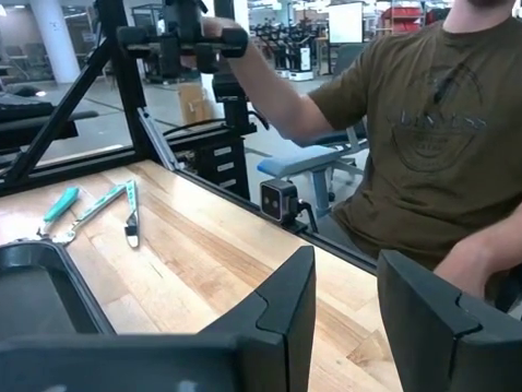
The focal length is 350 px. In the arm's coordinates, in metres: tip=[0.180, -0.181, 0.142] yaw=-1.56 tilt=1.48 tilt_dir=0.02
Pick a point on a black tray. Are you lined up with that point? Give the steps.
Black tray: at (25, 293)
Where the gripper would land if lowered straight down: below the picture
Offset right in the picture ≈ -0.302 m
Offset up in the picture ≈ 0.182 m
Picture right, in the arm's axes = (cos(yaw), sin(yaw)) = (cos(-1.56), sin(-1.56)) = (0.011, -1.000)
Picture up, in the arm's axes = (-sin(yaw), cos(yaw)) = (1.000, 0.011)
Move = offset right × picture right + offset up × picture up = -0.302 × (0.011, -1.000) + 0.182 × (1.000, 0.011) = (0.179, 0.304) m
Target = tip + move = (0.180, -0.181) + (0.179, 0.304) = (0.359, 0.123) m
Length of the move = √(0.179² + 0.304²) = 0.353 m
Lined up (within 0.02 m)? 0.353 ≥ 0.02, so no
